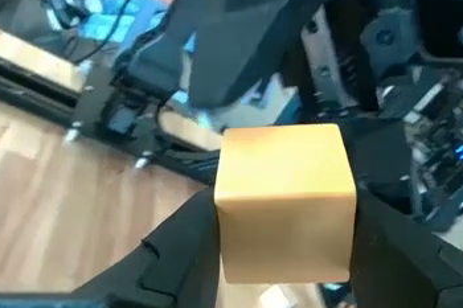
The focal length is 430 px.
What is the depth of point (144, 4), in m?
1.66
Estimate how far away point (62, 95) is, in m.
0.64
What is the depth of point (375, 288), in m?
0.08
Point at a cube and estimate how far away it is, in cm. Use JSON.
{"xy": [283, 202], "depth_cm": 9.6}
